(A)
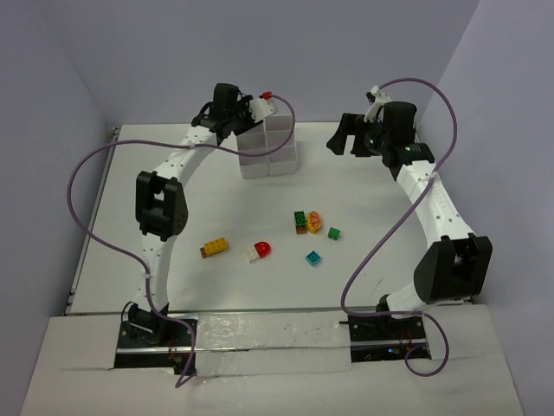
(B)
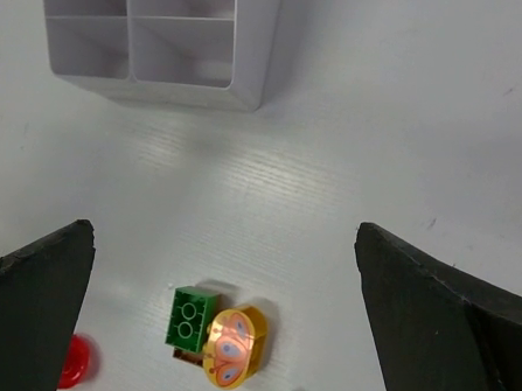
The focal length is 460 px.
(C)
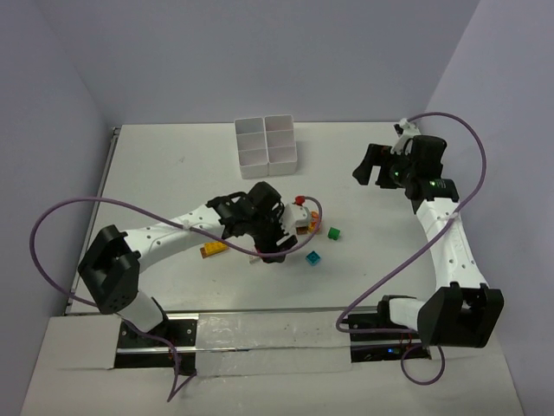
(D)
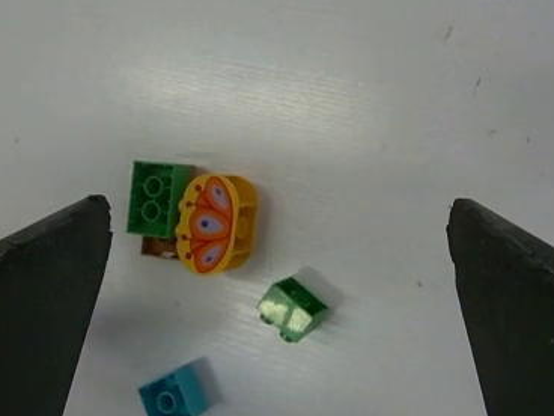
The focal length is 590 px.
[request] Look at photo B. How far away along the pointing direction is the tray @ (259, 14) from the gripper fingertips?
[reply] Something like 26.3 cm.
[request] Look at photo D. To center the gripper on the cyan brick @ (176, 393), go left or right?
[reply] The answer is left.
